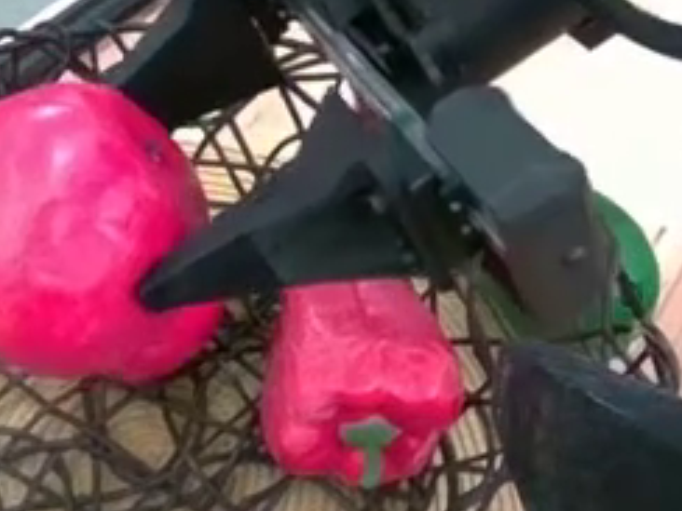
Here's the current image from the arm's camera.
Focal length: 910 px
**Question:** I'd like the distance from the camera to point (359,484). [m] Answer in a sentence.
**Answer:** It's roughly 0.336 metres from the lens.

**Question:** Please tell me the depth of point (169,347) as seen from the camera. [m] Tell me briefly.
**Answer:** Looks like 0.262 metres.

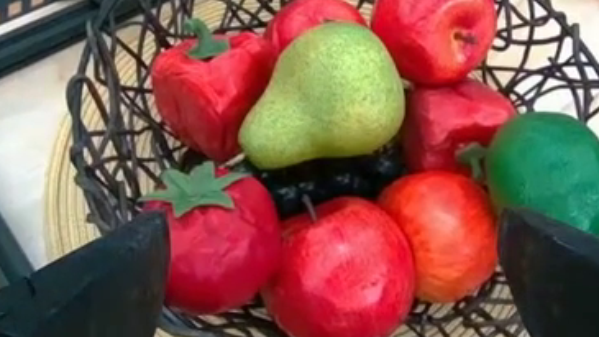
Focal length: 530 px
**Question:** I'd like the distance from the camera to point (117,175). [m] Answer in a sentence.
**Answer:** It's roughly 0.302 metres from the lens.

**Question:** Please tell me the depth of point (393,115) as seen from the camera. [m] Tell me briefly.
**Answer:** Looks like 0.273 metres.

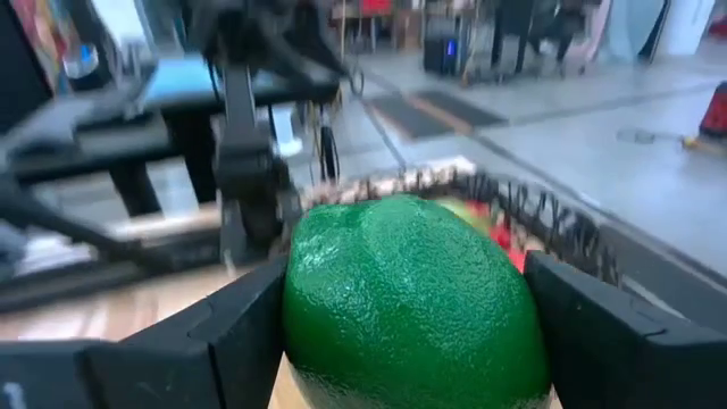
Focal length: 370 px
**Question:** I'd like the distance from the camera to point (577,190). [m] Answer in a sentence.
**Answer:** It's roughly 2.311 metres from the lens.

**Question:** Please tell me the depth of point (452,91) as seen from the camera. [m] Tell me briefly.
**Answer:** Looks like 4.342 metres.

